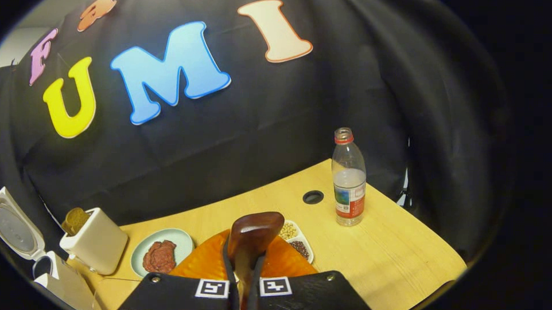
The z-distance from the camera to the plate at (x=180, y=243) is 35.9 centimeters.
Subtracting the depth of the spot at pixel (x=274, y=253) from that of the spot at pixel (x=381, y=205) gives 27.6 centimeters.
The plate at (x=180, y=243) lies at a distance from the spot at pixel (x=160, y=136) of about 35.0 centimeters.
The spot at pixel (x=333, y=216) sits 38.8 centimeters from the camera.
